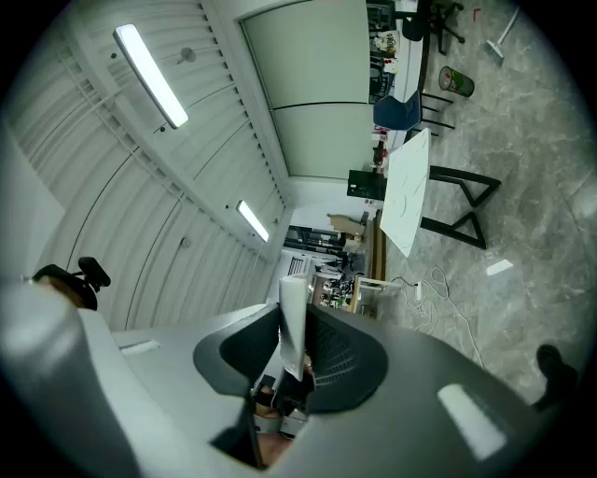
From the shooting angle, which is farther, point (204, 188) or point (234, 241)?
point (234, 241)

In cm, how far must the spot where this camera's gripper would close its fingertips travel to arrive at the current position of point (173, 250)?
207.9

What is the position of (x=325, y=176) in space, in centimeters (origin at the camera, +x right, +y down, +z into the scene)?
(82.1, -165.8, 371.2)

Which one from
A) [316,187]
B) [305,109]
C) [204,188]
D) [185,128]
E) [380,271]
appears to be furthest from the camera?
[316,187]

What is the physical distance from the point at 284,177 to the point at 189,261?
315.7 centimetres

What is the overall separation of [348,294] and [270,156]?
11.337 feet

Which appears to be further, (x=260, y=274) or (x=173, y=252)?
(x=260, y=274)

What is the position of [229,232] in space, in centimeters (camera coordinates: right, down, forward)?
(-124.0, -6.5, 248.4)

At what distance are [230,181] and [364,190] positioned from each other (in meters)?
2.675

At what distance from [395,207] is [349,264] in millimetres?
5456

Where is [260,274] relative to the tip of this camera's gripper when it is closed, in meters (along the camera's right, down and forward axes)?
(-1.002, 1.061, 3.829)

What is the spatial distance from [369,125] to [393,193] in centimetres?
221.3

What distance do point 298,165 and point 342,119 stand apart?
1668mm

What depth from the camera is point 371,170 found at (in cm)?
303.3

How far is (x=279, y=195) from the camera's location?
14.402 feet

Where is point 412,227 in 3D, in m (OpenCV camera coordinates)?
(0.686, -0.053, 0.686)

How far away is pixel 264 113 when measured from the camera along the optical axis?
226.5 centimetres

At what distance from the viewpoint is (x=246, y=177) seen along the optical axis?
271.0 centimetres

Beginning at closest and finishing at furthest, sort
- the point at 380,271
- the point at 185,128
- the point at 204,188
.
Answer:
the point at 185,128 → the point at 204,188 → the point at 380,271

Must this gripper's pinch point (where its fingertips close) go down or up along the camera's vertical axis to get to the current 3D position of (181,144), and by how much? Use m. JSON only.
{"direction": "up", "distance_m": 1.211}

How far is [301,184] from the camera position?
155.90 inches

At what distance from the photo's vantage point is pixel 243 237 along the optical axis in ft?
9.167

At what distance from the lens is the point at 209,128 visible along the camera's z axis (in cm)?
159.4

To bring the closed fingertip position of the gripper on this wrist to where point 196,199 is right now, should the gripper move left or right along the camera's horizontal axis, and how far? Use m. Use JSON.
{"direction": "left", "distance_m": 1.291}

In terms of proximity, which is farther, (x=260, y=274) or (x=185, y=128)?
(x=260, y=274)

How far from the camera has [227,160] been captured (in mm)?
2106

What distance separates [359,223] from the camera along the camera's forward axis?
4.736 metres
